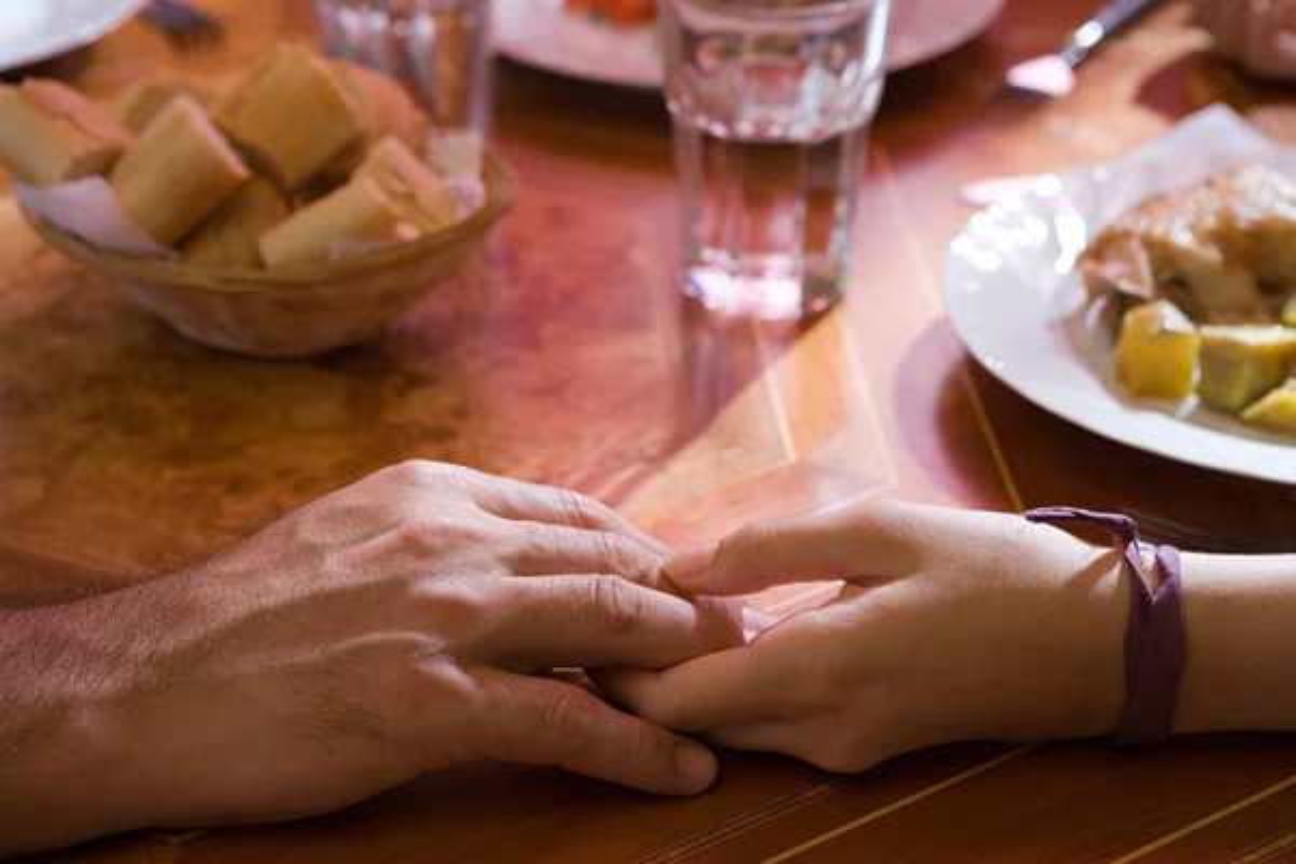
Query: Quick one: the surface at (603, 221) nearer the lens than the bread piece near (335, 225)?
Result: No.
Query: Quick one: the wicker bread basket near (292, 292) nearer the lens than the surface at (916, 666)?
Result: No.
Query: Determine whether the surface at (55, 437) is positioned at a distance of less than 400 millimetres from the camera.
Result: No.
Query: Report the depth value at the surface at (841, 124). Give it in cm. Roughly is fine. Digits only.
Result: 109
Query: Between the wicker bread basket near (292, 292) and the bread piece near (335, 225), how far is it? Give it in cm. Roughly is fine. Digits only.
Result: 3
